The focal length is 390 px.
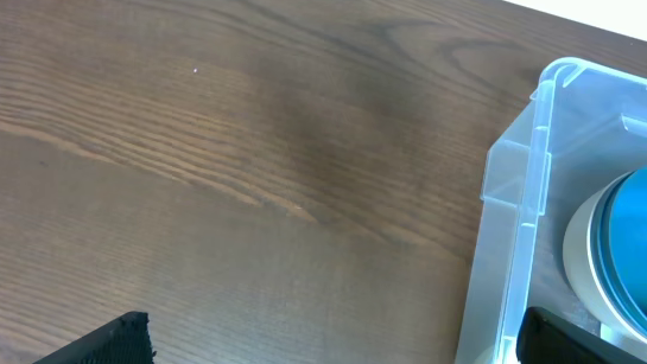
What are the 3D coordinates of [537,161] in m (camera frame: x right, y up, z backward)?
(0.157, 0.015, -0.281)

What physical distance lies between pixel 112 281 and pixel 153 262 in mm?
41

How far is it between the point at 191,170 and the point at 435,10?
1.176 feet

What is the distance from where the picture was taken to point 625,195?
357 millimetres

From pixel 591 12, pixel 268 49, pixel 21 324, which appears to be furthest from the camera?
pixel 591 12

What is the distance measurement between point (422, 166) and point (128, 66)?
346 mm

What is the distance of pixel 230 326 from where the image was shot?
36.0cm

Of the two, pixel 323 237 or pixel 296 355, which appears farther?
pixel 323 237

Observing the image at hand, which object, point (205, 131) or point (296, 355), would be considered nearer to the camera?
point (296, 355)

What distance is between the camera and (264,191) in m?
0.403

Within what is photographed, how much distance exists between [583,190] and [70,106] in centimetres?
56.8

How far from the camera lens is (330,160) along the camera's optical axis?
0.419 metres

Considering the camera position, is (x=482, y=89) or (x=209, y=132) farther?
(x=482, y=89)

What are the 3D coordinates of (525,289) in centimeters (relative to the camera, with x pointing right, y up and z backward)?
(13.6, -7.3, -25.5)

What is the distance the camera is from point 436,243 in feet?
1.313

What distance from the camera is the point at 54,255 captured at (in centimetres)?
36.8

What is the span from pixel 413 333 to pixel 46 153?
41.5 cm

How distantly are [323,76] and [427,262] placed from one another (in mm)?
239

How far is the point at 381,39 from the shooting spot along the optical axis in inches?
18.62

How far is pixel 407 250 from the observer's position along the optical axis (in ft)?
1.297

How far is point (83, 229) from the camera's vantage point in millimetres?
377

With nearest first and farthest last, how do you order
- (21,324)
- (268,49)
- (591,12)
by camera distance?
(21,324), (268,49), (591,12)

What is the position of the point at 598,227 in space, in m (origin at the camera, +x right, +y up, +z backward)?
(0.237, -0.039, -0.326)
